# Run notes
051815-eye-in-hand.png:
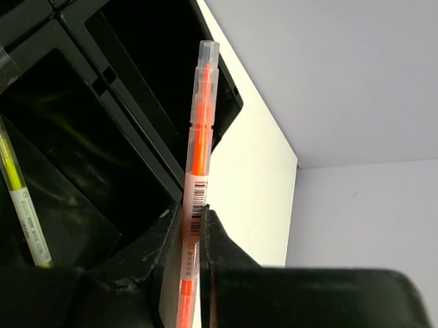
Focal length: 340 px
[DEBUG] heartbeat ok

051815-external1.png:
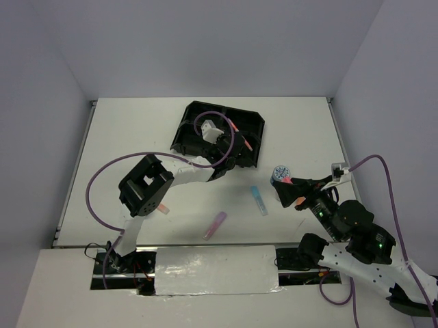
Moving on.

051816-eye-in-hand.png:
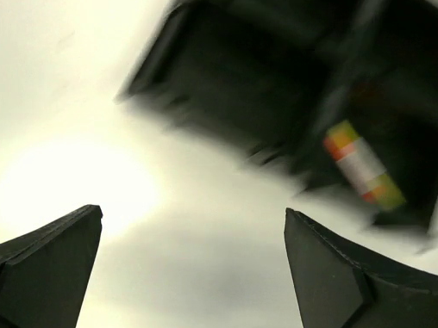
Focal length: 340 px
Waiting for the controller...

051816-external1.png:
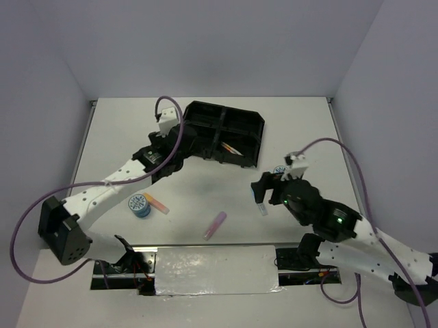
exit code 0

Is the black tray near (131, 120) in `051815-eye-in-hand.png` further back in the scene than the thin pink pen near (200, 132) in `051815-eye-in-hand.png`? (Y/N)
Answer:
Y
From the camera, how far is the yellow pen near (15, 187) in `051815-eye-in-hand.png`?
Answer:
189 millimetres
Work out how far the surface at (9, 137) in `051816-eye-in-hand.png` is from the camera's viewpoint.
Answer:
323 millimetres
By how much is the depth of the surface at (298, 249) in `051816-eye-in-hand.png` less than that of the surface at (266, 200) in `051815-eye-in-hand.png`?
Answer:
400 millimetres
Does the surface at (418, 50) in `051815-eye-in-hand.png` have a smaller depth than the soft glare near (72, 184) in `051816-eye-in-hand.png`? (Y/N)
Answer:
N
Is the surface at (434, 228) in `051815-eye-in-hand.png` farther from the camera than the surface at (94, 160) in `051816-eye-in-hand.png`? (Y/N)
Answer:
Y
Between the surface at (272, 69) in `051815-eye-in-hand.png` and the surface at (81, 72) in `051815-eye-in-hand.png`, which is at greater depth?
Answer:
The surface at (272, 69) in `051815-eye-in-hand.png`
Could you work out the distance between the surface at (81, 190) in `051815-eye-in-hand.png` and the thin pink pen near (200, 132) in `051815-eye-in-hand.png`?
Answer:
142 millimetres
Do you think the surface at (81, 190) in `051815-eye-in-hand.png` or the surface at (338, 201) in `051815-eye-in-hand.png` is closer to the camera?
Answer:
The surface at (81, 190) in `051815-eye-in-hand.png`
